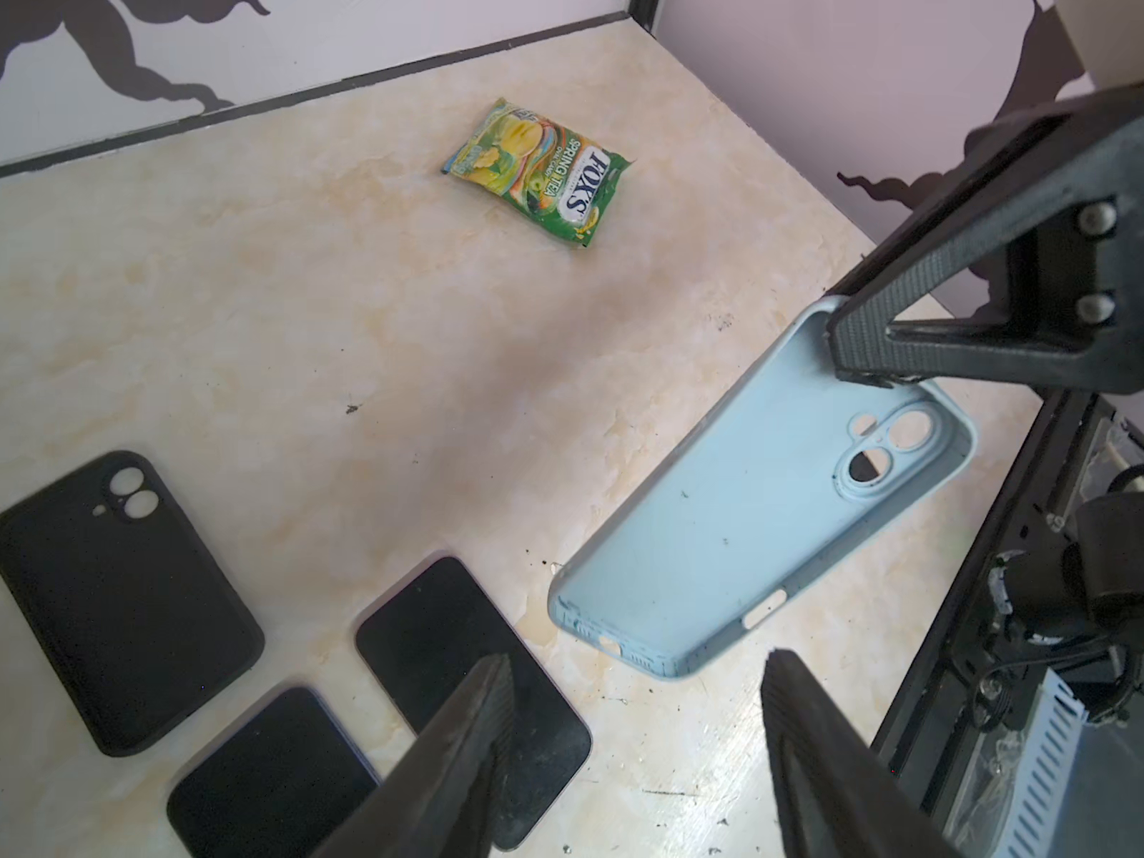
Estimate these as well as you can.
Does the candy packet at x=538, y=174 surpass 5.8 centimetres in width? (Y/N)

Y

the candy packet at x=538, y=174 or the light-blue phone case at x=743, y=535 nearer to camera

the light-blue phone case

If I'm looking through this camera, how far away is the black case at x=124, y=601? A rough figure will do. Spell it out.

twenty-six centimetres

